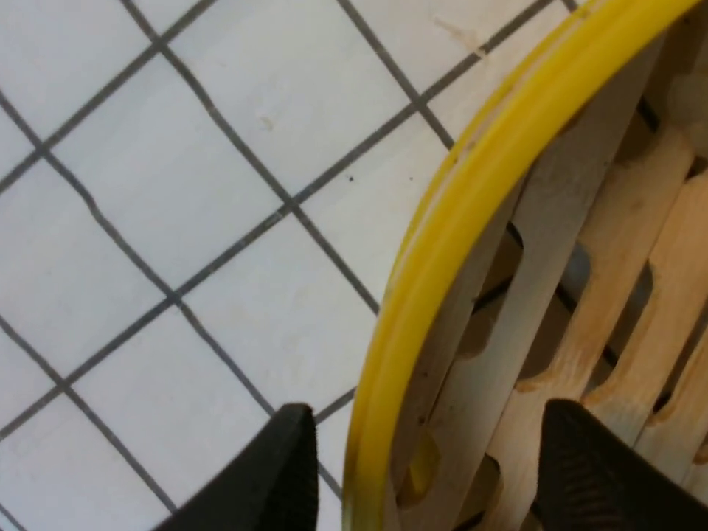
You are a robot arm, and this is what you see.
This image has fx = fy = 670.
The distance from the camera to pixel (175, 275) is 176 millimeters.
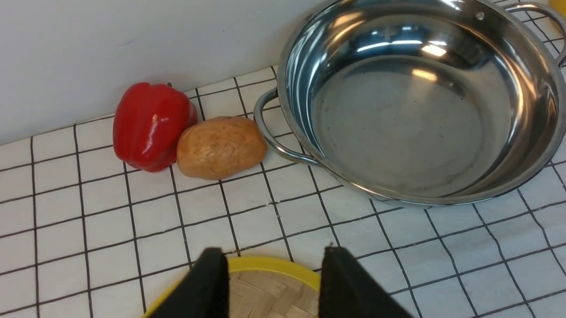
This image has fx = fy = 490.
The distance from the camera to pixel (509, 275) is 459 millimeters.
